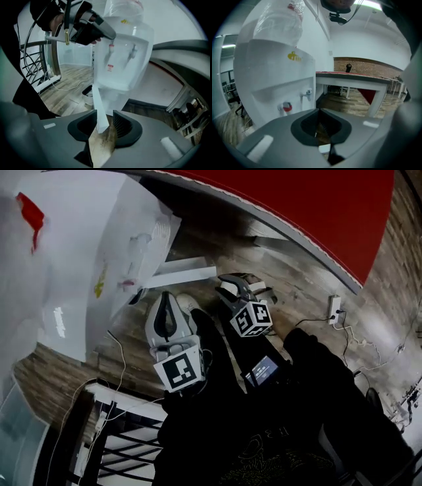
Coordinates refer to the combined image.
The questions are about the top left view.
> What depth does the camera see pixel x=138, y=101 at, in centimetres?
65 cm
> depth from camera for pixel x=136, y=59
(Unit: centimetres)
22 cm
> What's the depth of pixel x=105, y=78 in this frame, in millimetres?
329 mm
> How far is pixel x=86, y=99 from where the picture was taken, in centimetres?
55 cm
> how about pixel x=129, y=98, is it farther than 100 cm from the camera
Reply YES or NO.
NO
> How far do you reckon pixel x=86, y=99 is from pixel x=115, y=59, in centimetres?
51 cm
